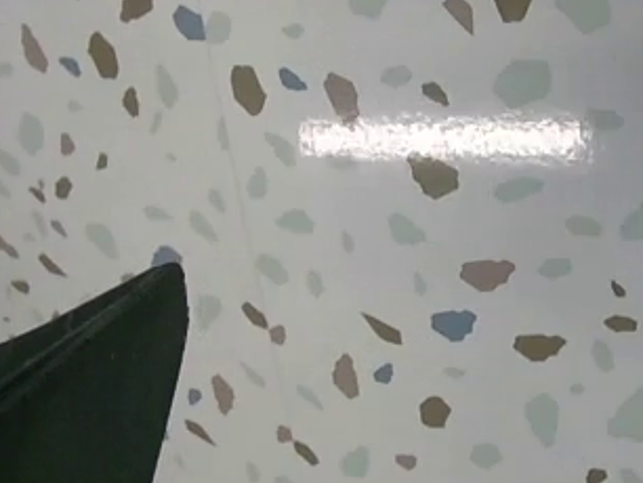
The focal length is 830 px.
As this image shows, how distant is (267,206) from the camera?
323 millimetres

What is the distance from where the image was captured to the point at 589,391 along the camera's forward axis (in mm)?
276

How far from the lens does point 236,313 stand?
1.170 ft

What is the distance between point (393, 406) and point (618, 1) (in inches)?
7.08

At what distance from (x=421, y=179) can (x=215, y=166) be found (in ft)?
0.297

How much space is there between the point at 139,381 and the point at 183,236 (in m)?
0.228

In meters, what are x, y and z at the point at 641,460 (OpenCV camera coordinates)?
(0.110, 0.075, 0.276)

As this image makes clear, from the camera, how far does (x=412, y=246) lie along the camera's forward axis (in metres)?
0.293

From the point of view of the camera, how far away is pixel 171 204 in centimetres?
35.2

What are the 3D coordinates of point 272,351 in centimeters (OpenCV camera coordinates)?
(-1.9, 4.6, 35.5)

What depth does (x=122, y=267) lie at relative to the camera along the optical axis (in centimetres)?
38.6

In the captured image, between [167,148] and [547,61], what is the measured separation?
0.165m

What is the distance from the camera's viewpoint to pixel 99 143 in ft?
1.185

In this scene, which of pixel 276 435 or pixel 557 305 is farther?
pixel 276 435

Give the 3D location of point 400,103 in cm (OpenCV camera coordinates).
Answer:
(2.6, -4.6, 27.2)

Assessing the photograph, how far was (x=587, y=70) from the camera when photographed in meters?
0.232

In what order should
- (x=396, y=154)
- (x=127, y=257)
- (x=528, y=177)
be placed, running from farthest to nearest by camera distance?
(x=127, y=257), (x=396, y=154), (x=528, y=177)

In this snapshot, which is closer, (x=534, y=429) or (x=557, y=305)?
(x=557, y=305)

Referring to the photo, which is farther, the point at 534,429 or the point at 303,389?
the point at 303,389

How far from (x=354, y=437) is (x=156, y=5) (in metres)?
0.188

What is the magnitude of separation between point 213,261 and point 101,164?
6.5cm

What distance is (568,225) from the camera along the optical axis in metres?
0.255

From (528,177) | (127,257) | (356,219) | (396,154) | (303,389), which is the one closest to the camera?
(528,177)
